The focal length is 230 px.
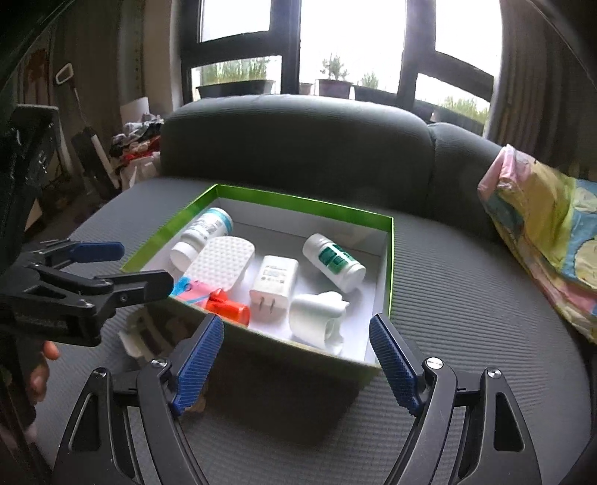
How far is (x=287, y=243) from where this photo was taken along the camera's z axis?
0.341 m

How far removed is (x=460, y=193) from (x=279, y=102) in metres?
0.480

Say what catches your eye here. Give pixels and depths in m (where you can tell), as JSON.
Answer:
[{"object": "folded pastel cloth", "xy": [549, 231]}, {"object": "green-rimmed box", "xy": [390, 261], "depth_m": 0.228}]

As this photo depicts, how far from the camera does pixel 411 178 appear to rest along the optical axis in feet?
1.438

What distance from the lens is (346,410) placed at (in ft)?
0.557

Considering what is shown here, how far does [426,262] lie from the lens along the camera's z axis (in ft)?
1.062

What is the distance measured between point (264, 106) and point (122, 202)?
0.426 m

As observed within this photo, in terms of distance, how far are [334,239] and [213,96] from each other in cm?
130.1

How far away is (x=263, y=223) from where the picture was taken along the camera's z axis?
359 millimetres

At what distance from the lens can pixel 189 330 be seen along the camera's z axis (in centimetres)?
19.7

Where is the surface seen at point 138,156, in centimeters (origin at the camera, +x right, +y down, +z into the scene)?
(-52.3, -32.7, 58.1)

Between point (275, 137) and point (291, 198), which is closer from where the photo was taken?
point (291, 198)

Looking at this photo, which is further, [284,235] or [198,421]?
[284,235]

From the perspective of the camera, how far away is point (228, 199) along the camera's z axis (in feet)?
1.149

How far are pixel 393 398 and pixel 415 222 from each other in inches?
13.76

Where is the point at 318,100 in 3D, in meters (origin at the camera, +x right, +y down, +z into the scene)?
(0.053, -0.381, 0.474)

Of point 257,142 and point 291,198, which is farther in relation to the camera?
point 257,142

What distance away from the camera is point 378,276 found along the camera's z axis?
0.288 meters
